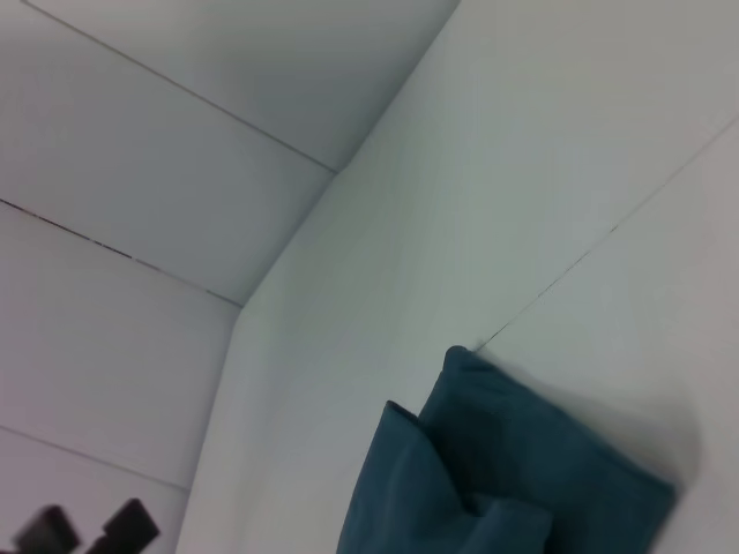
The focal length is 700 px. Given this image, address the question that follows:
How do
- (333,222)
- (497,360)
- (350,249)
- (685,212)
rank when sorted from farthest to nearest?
(333,222)
(350,249)
(497,360)
(685,212)

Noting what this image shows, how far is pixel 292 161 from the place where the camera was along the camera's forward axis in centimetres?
109.8

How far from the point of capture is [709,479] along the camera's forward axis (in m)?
0.28

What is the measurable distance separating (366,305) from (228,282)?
0.62 meters

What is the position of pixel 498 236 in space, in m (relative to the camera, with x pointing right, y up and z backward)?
(0.093, 0.034, -0.536)

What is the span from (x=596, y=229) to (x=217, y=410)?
848mm

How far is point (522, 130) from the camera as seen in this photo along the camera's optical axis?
582 millimetres

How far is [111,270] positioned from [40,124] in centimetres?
27.0

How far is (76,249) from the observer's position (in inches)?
47.16

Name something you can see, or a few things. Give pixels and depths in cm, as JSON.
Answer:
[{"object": "shirt", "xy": [520, 486], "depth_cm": 37.3}]

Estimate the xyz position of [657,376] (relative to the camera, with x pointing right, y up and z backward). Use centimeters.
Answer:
(13.3, -4.6, -33.3)

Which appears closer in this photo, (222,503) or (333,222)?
(222,503)

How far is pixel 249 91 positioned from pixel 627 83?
0.67 m

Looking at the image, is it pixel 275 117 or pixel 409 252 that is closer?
pixel 409 252

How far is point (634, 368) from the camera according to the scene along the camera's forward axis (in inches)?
13.73

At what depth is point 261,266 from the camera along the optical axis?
1.26 meters

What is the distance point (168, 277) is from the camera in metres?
1.28

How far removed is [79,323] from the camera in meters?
1.13
